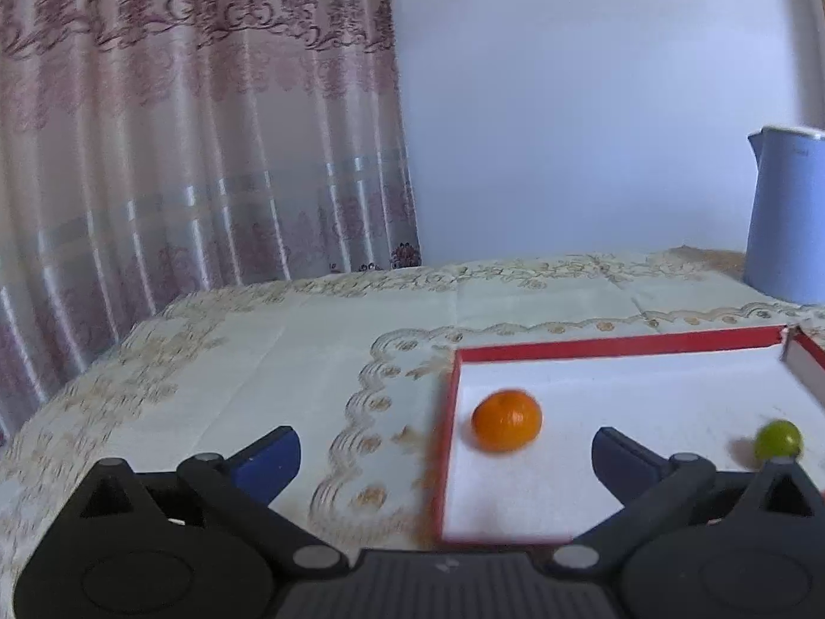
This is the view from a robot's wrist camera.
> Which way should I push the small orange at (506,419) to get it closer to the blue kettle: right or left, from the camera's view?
right
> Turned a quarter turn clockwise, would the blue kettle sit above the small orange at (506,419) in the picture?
no
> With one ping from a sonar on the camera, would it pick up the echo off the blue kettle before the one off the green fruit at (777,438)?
no
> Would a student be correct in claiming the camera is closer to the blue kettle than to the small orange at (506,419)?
no
